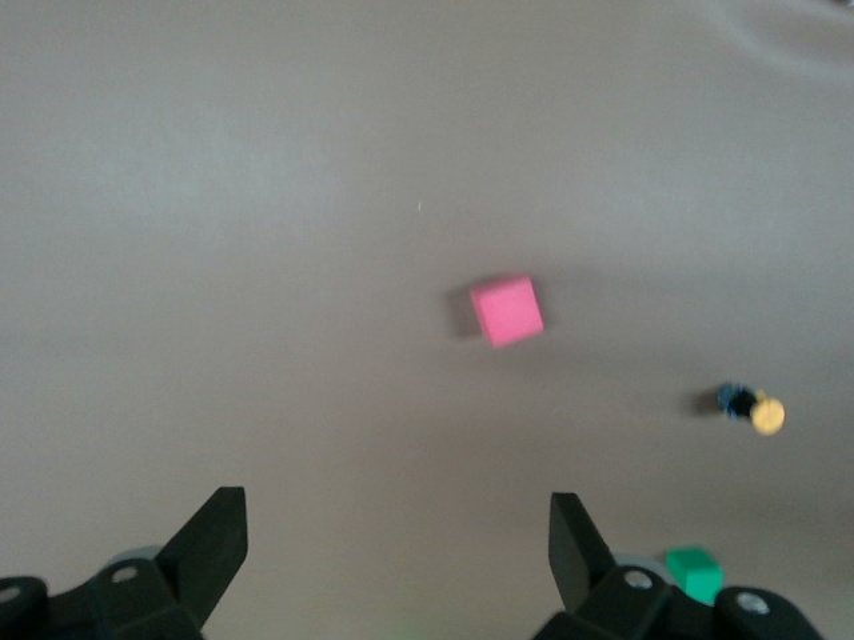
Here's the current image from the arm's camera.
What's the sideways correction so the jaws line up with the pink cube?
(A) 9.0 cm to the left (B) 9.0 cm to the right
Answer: B
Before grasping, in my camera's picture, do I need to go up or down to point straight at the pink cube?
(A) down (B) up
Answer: B
